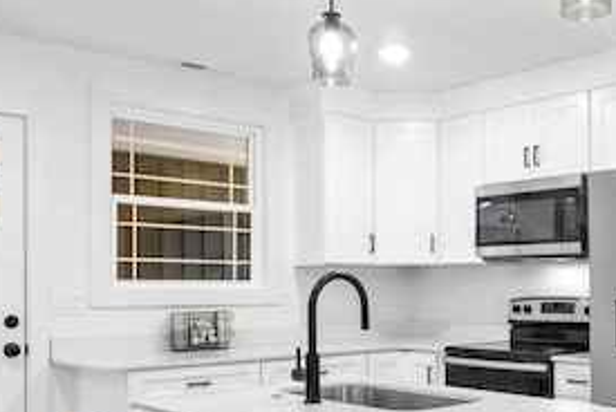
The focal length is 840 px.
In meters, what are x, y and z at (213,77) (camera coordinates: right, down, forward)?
(-0.51, -0.73, 5.07)

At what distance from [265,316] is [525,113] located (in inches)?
77.0

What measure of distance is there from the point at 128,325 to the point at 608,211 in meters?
2.58

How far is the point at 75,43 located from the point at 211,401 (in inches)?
99.1

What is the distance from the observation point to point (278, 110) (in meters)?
5.31

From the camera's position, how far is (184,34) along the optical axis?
4.27 meters

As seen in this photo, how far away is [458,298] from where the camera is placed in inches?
214

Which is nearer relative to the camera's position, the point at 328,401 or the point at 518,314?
the point at 328,401

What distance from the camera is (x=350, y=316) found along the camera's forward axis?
5.55 m

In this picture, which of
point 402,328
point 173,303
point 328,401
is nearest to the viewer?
point 328,401

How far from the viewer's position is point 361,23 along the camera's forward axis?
3928 millimetres

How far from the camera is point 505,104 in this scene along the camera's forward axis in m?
4.76

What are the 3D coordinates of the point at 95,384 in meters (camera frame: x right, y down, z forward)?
(-1.01, 0.87, 4.25)

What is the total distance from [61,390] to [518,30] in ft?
9.42

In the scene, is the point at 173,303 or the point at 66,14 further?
the point at 173,303

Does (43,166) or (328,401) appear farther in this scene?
(43,166)

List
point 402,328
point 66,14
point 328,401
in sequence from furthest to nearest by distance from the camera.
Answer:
point 402,328, point 66,14, point 328,401

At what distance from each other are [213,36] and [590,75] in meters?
1.90

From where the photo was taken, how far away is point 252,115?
5.21 m

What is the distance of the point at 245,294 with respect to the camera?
16.7 feet

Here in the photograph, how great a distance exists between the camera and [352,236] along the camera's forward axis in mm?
5111

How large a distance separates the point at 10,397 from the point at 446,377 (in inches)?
87.8

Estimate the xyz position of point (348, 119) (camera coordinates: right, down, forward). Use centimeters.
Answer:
(26, -52, 518)
